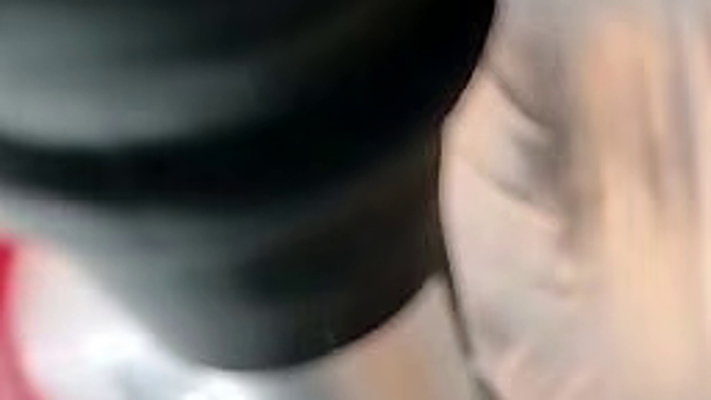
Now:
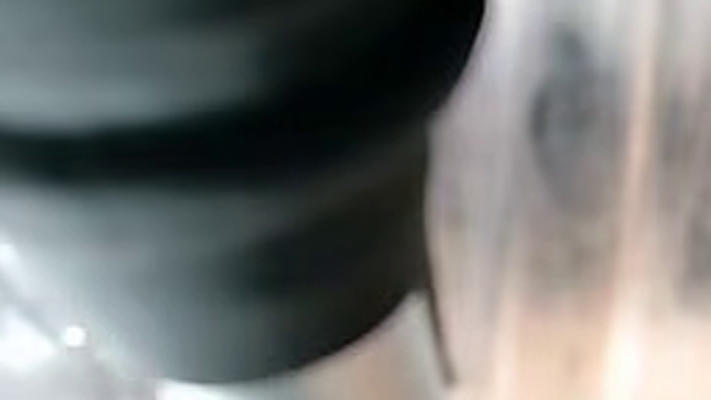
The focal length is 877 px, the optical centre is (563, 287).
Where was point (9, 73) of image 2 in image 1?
on the gripper
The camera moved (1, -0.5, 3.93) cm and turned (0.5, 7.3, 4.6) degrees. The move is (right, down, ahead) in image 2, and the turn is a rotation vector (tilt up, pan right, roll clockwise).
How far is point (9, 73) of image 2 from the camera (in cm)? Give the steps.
Match in image 1: it moves with the camera, so can't triangulate
Estimated depth ~ 5.8 cm
